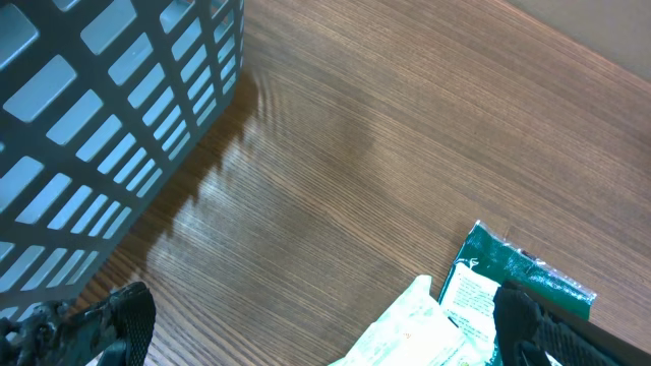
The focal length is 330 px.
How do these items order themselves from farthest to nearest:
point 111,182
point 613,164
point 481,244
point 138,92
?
point 613,164
point 481,244
point 111,182
point 138,92

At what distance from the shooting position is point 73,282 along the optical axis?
0.780 feet

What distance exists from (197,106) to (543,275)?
352 mm

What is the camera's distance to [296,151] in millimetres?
332

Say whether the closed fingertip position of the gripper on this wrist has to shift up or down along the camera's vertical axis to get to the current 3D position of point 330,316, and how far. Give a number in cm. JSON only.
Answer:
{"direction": "down", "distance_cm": 8.3}

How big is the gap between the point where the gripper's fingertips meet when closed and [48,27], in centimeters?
13.0

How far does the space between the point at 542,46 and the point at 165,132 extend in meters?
0.456

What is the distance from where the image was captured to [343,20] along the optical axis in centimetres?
39.3

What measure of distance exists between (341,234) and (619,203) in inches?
12.40

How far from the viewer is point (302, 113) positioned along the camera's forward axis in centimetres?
34.7

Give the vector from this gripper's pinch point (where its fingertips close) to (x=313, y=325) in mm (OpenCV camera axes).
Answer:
(-10, 89, 189)

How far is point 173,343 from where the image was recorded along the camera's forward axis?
268 millimetres

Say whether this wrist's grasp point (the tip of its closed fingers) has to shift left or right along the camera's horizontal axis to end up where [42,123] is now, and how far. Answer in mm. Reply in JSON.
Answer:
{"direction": "left", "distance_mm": 114}

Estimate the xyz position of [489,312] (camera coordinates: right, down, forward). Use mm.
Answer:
(150, 118, 301)

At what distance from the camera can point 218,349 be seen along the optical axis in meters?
0.270

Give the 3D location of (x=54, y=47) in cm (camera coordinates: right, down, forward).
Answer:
(-9.9, -4.9, 11.8)

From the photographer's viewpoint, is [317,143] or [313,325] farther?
[317,143]

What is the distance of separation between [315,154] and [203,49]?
0.490 ft

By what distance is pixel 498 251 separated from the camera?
1.044 feet

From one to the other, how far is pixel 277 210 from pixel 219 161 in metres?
0.075

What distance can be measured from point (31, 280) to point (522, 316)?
0.244 metres

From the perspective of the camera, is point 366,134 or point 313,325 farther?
point 366,134

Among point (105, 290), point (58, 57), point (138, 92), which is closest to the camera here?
point (58, 57)

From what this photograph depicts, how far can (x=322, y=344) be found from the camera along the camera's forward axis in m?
0.281

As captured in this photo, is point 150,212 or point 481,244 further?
point 481,244

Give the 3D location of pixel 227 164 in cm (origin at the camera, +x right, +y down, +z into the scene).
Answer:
(-9.6, -1.9, 31.9)

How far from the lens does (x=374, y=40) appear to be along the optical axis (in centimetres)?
39.0
